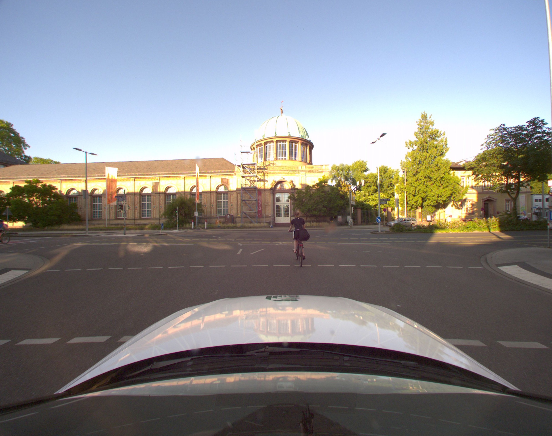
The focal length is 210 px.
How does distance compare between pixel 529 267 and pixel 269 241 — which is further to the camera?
pixel 269 241

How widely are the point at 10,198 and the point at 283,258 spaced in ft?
165

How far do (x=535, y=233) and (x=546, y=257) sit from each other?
48.9 ft

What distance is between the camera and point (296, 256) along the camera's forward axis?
7878 mm

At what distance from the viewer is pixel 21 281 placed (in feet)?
18.9

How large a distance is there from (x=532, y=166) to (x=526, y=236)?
292 inches

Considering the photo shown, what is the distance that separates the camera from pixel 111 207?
128 ft

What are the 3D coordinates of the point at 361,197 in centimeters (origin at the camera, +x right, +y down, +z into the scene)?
(1509, -348, 3810)

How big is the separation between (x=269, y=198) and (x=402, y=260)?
29848 mm

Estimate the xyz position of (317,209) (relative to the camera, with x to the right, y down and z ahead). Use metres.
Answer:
(5.89, -1.06, 32.00)

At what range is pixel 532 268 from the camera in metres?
6.13

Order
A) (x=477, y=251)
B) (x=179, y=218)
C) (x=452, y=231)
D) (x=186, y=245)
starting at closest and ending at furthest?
(x=477, y=251), (x=186, y=245), (x=452, y=231), (x=179, y=218)

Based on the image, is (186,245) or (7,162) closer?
(186,245)

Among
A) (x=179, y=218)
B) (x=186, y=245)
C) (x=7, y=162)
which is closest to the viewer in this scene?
(x=186, y=245)

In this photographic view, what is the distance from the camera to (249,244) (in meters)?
12.2

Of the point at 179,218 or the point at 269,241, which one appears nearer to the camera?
the point at 269,241

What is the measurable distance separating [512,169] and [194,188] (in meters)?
41.5

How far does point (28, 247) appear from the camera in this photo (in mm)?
13159

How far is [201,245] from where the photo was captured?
12.4 m

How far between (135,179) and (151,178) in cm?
320

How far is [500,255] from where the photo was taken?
25.7ft

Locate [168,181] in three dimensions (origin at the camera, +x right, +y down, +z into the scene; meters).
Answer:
(-20.53, -6.53, 38.22)

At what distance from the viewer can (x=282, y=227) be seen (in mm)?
34105
